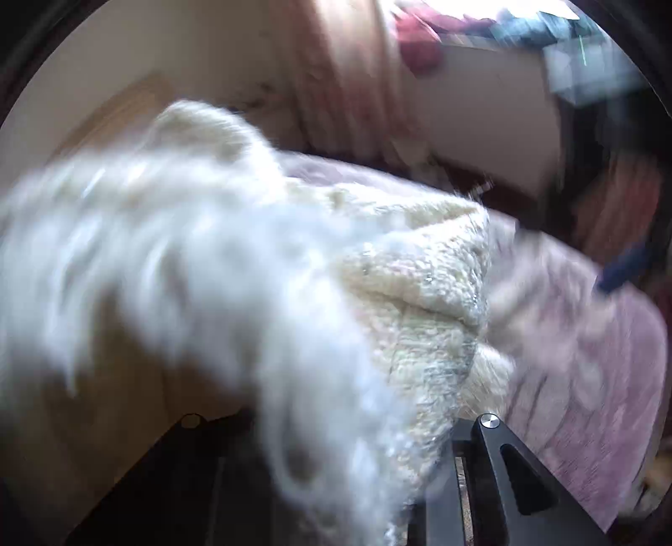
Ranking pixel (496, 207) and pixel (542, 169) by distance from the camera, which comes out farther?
pixel (496, 207)
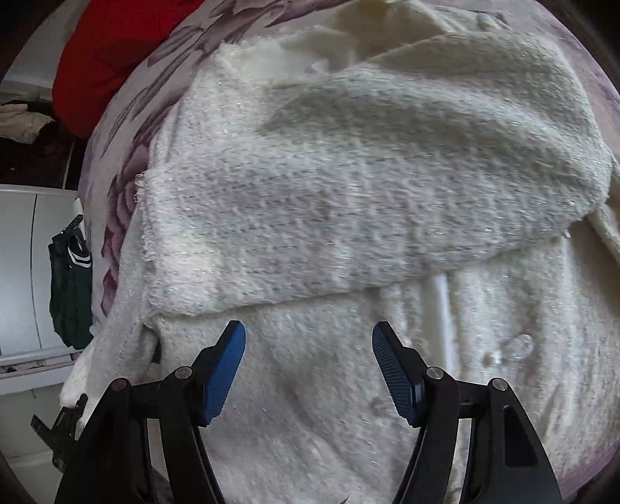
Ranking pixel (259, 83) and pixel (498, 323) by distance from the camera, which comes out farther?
pixel (259, 83)
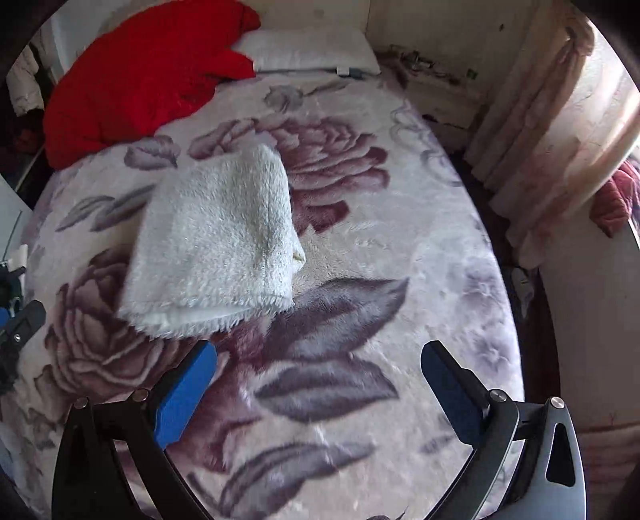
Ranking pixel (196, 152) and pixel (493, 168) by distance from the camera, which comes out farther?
pixel (493, 168)
